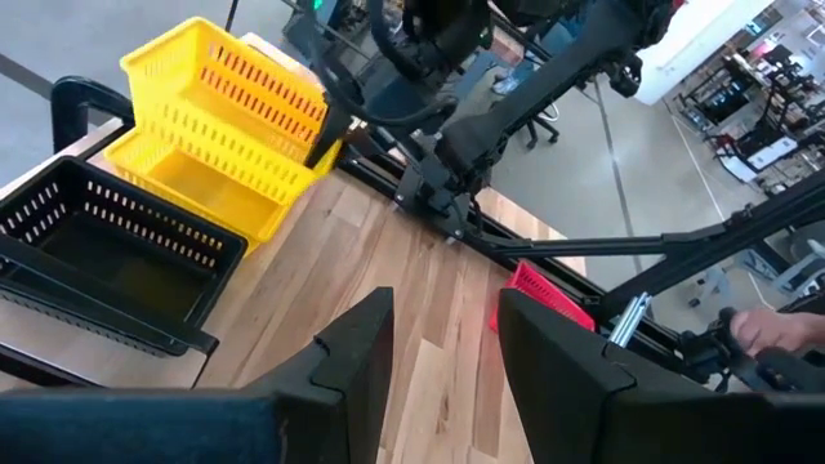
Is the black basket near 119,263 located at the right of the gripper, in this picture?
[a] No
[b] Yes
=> [a]
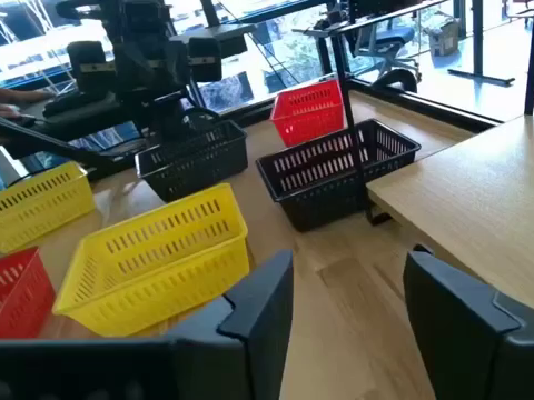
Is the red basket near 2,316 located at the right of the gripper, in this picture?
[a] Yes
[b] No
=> [b]
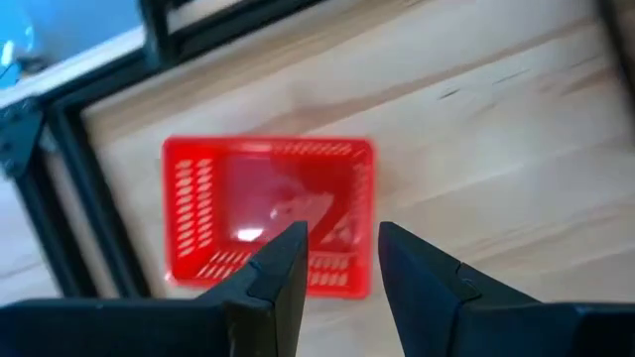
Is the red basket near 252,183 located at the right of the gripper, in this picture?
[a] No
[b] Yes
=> [a]
